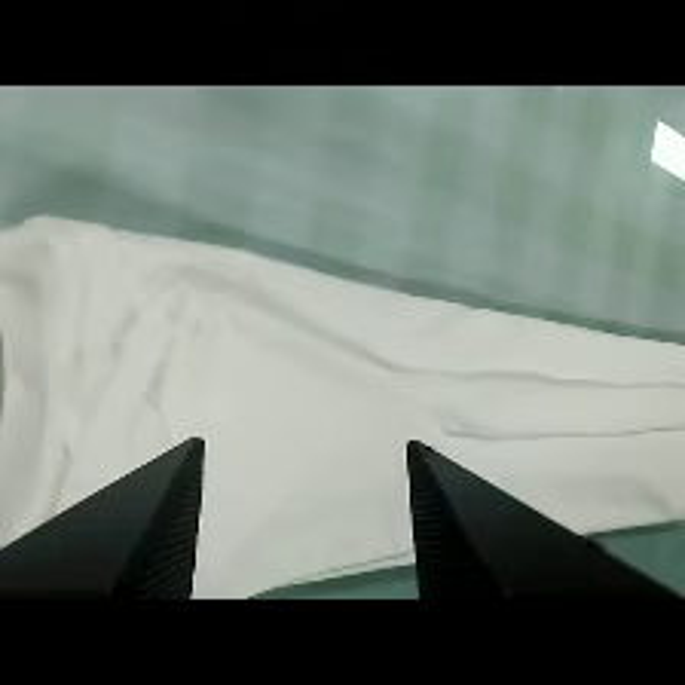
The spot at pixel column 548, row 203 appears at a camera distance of 53 cm.
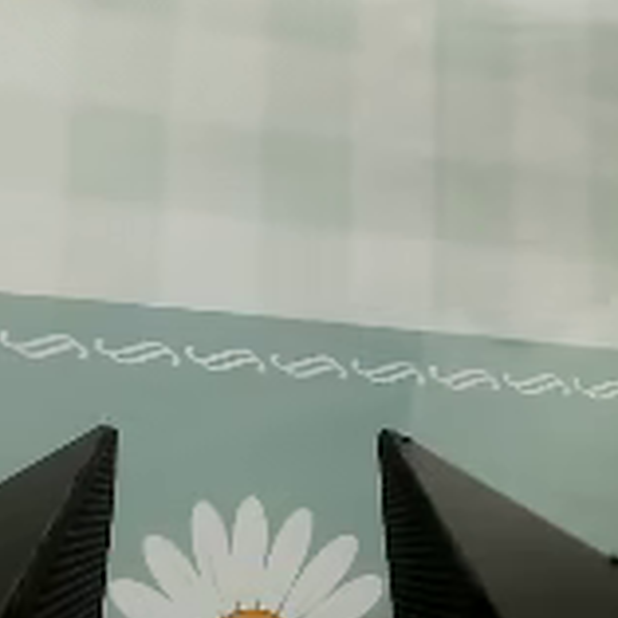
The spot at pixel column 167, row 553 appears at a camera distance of 35 cm.
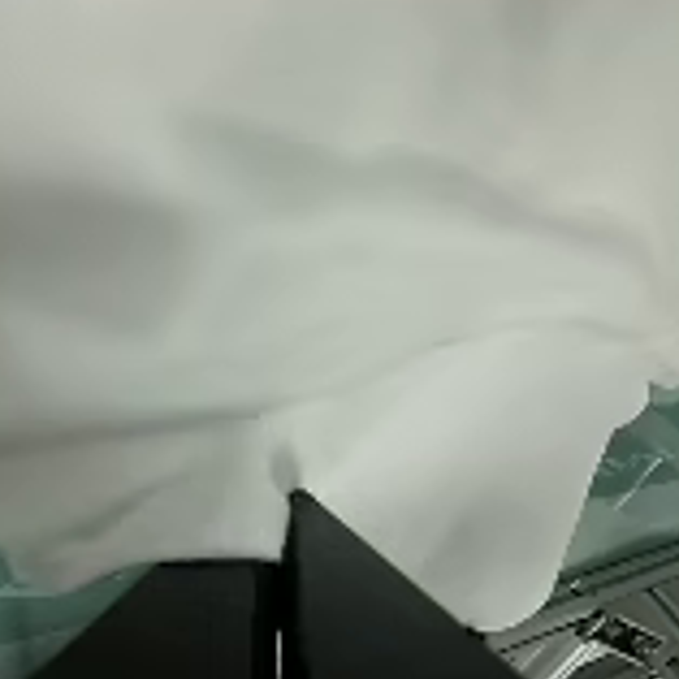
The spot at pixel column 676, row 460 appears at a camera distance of 38 cm.
